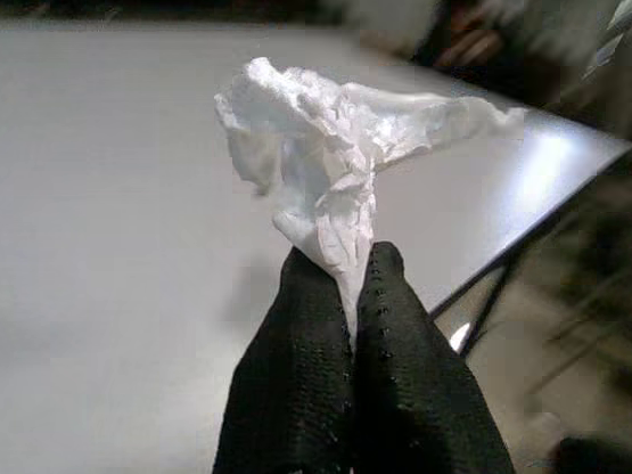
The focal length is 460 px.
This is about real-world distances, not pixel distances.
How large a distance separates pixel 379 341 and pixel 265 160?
55mm

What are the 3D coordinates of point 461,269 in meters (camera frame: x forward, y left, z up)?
(0.398, -0.124, -0.027)

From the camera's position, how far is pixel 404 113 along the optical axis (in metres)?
0.111

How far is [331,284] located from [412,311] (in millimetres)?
13

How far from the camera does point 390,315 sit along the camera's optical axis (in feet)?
0.223

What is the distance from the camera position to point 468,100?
0.366 ft

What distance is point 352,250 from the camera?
81 mm

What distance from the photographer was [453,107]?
0.114 m

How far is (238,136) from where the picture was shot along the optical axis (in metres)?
0.101

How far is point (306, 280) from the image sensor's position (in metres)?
0.071

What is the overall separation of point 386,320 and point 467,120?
6.8cm

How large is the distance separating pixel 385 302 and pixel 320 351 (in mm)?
15

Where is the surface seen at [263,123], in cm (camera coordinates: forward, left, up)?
(9.7, 1.1, 2.4)

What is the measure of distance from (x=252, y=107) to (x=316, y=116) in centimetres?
1.4

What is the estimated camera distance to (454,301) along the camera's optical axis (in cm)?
36.6

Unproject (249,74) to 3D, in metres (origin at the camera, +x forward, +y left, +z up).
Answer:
(0.097, 0.014, 0.034)

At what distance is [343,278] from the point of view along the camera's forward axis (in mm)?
77
